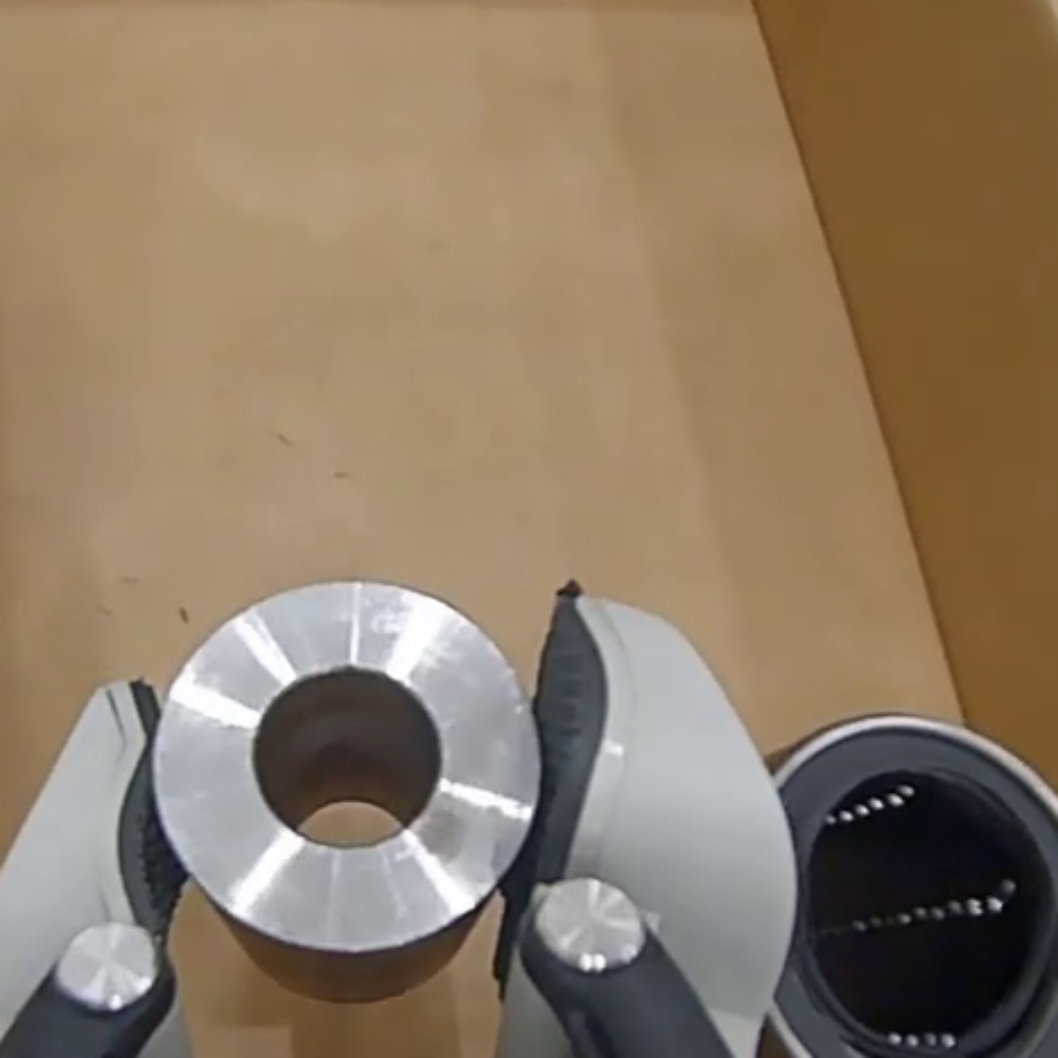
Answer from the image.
With the silver metal bushing as the goal, is the required motion of the black-rimmed linear bearing to the left or to the right in the image?
Answer:
left
Looking at the gripper camera image, is the silver metal bushing wider than 27 millimeters? (yes/no)
Answer:
Yes.
